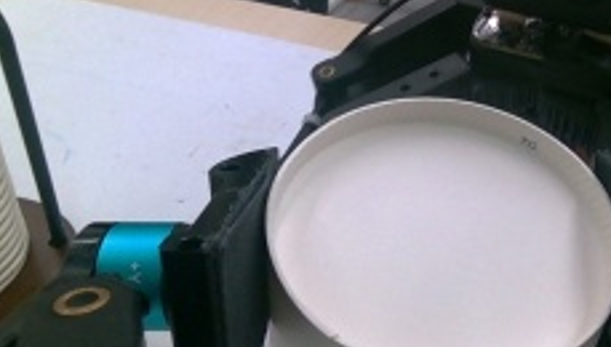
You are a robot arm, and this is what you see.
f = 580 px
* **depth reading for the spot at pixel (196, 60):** 48.0 centimetres
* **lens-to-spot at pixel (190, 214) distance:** 33.3 centimetres
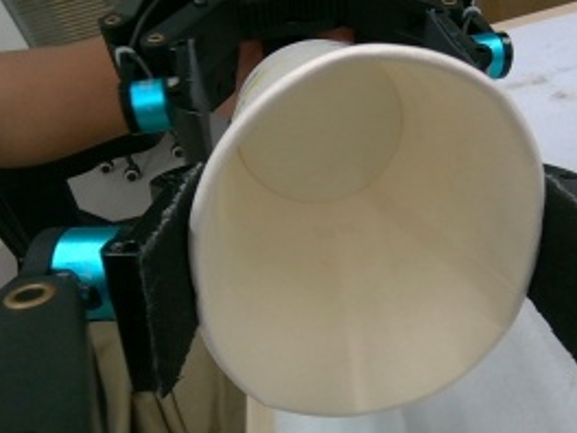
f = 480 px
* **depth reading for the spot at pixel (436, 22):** 15.7 centimetres
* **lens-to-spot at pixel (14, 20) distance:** 234.1 centimetres
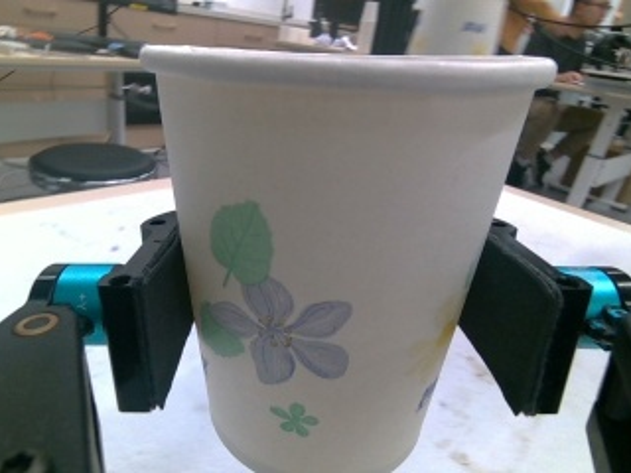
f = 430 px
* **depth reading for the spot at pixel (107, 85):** 178.8 centimetres
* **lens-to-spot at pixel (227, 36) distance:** 270.6 centimetres
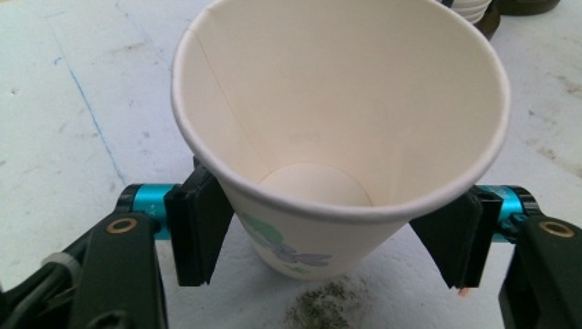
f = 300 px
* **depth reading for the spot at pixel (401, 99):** 8.3 centimetres
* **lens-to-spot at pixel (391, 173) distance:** 9.3 centimetres
